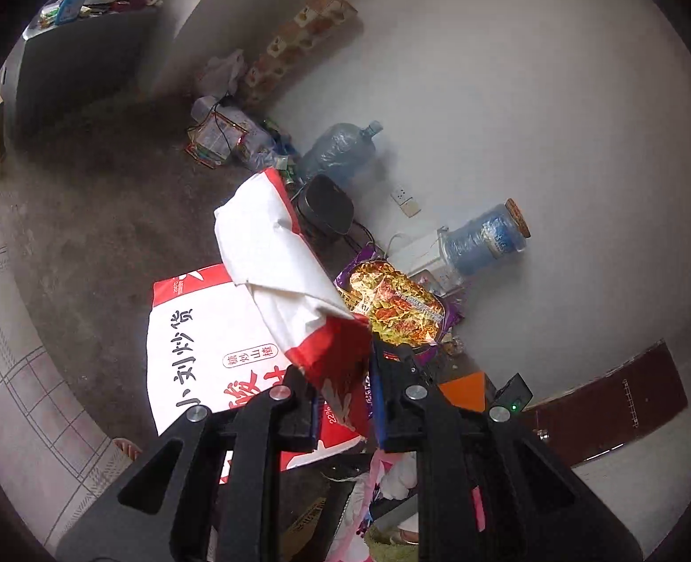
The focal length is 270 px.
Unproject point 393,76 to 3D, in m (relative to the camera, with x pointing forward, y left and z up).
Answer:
(1.003, -0.222, 0.959)

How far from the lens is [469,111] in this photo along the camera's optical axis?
1.00 m

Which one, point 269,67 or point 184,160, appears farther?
point 269,67

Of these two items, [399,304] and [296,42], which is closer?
[399,304]

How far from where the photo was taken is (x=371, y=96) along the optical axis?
1.10m

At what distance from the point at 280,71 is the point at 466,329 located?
6.307 feet

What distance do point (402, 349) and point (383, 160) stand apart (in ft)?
3.97

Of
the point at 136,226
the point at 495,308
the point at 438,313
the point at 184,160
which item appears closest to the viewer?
the point at 438,313

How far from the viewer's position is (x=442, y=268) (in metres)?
1.28

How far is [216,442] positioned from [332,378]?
0.04 meters

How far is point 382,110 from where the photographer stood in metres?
1.13

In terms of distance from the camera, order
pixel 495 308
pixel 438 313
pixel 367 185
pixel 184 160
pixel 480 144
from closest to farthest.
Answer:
pixel 438 313 → pixel 184 160 → pixel 480 144 → pixel 367 185 → pixel 495 308

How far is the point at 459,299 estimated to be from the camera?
1.58m

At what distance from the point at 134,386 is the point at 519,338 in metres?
2.15

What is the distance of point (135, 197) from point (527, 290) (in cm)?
198.9

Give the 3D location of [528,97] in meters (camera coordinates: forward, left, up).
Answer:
(0.841, -0.851, 0.854)

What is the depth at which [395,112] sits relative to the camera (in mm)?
1119

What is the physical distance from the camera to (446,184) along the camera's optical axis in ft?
4.17

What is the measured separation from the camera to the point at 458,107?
1.01m

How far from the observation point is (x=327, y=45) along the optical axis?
0.96 meters

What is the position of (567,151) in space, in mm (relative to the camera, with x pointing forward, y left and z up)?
(899, -1103, 637)

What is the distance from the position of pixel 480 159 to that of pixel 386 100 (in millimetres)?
543

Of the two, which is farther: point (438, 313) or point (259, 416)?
point (438, 313)
